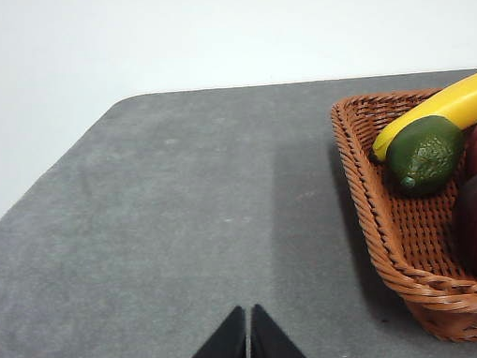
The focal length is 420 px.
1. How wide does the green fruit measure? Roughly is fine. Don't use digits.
Five centimetres.
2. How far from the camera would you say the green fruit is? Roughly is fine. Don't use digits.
Thirty-three centimetres.
